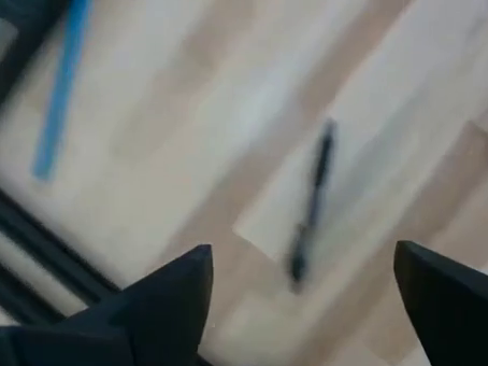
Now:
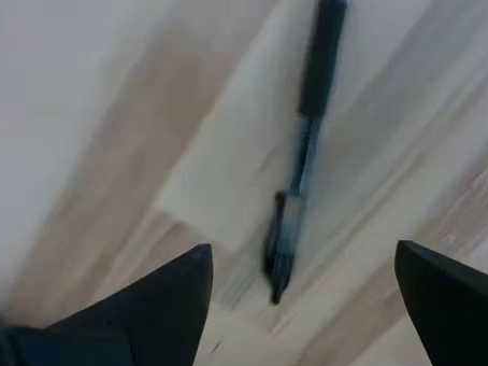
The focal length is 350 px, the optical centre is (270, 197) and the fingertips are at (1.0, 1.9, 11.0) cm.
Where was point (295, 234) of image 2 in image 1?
[308, 248]
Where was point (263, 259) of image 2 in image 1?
[291, 264]
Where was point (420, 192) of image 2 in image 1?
[377, 230]
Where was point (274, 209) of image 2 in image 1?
[299, 233]
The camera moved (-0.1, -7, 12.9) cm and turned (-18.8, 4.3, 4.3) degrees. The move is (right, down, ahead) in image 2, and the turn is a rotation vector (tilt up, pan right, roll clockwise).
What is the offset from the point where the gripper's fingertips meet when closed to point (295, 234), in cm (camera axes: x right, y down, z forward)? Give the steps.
Same point in image 1: (308, 248)
Lens distortion: small
Corrected for the turn = (308, 248) rotated by (18.8, -4.3, -4.3) degrees = (281, 130)
Disparity in y = 130 - 234 = -104 px
Pixels from centre = 130 - 197 = -67 px
Depth = (focal length × move down - pixels from centre × move ahead) / disparity = (350 × (-7) - (-67) × 12.9) / (-104) = (-2450 - (-864.3)) / (-104) = -1585.7 / (-104) = 15.2 cm
Right of the camera = (x - centre x) × depth / focal length = (295 - 270) × 15.2 / 350 = 1.1 cm
Down from the camera = (y - centre y) × depth / focal length = (234 - 197) × 15.2 / 350 = 1.6 cm
From the fingertips = (right, down, depth) - fingertips = (1.1, 1.6, 15.2) - (1.0, 1.9, 11.0) = (0.1, -0.3, 4.2) cm
If I closed now, would that point be between the fingertips? no
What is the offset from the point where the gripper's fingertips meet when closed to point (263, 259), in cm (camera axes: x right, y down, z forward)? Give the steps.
Same point in image 1: (291, 264)
Lens distortion: small
Corrected for the turn = (291, 264) rotated by (18.8, -4.3, -4.3) degrees = (265, 147)
Disparity in y = 147 - 259 = -112 px
Pixels from centre = 147 - 197 = -50 px
Depth = (focal length × move down - pixels from centre × move ahead) / disparity = (350 × (-7) - (-50) × 12.9) / (-112) = (-2450 - (-645)) / (-112) = -1805 / (-112) = 16.1 cm
Right of the camera = (x - centre x) × depth / focal length = (263 - 270) × 16.1 / 350 = -0.3 cm
Down from the camera = (y - centre y) × depth / focal length = (259 - 197) × 16.1 / 350 = 2.9 cm
From the fingertips = (right, down, depth) - fingertips = (-0.3, 2.9, 16.1) - (1.0, 1.9, 11.0) = (-1.3, 1.0, 5.1) cm
If I closed now, would that point be between the fingertips? no
